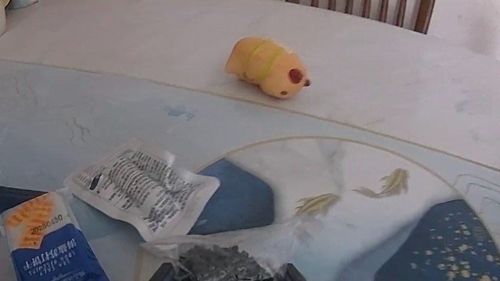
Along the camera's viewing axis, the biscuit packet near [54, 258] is 16.9 cm out.
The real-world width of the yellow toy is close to 4.4 cm.
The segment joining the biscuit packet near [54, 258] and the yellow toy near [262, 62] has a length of 24.3 cm.
